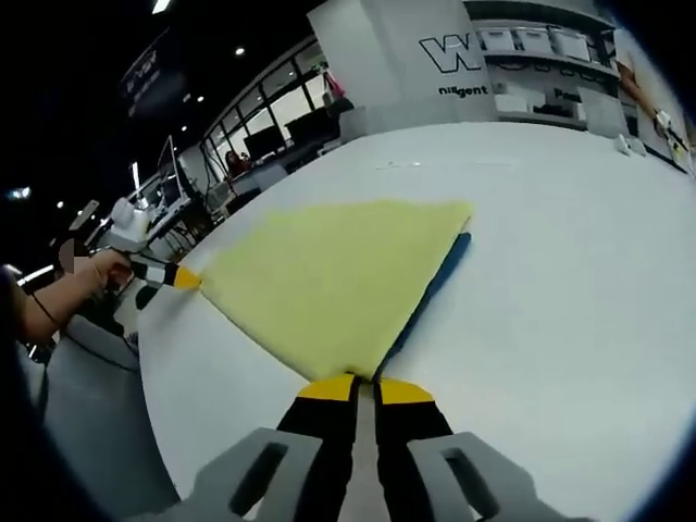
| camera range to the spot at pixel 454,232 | 20.0 cm. |
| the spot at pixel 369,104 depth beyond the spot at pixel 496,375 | 193.6 cm. |
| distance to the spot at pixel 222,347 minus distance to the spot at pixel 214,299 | -7.2 cm. |
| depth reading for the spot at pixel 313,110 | 284.6 cm. |
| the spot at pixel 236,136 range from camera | 393.7 cm. |
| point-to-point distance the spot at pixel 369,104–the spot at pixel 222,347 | 267.4 cm. |
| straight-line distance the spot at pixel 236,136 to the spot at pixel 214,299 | 547.1 cm. |
